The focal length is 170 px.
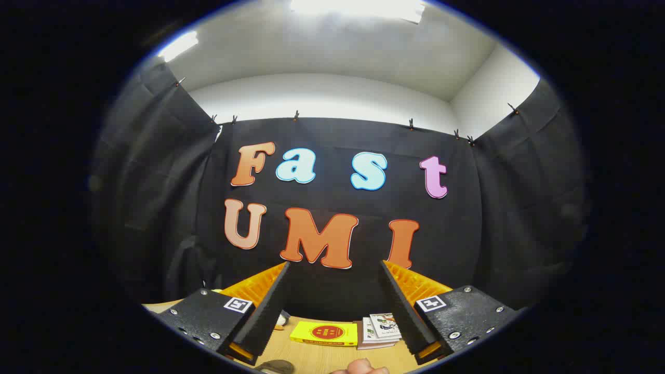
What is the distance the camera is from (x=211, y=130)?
1114 mm

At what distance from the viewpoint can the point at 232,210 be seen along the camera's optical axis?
35.90 inches

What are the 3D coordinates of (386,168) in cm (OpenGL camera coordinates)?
(27.5, 17.0, -92.9)

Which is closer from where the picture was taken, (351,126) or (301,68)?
(351,126)

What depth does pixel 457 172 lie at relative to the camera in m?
0.89

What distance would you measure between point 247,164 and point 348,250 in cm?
88.7

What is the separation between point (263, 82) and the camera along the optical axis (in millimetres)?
1712

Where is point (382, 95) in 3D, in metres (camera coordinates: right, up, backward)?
(0.575, 1.471, -1.809)

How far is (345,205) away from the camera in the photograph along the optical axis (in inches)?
34.47

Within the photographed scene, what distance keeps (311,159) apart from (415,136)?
27.66 inches

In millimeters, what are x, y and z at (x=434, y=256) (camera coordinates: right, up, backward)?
(524, -385, -760)

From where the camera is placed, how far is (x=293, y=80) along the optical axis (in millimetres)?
1745

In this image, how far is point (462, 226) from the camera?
792 millimetres

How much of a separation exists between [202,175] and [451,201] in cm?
171.1

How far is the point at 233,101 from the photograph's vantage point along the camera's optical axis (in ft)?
5.26

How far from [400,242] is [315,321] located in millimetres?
663

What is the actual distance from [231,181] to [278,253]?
0.63 m

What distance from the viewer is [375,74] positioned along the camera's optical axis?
1.79 m

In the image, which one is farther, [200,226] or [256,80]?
[256,80]

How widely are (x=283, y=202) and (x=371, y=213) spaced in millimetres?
477

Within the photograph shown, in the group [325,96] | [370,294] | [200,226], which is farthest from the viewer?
[325,96]

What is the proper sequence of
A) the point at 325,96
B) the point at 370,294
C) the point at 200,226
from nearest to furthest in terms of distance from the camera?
the point at 370,294 < the point at 200,226 < the point at 325,96
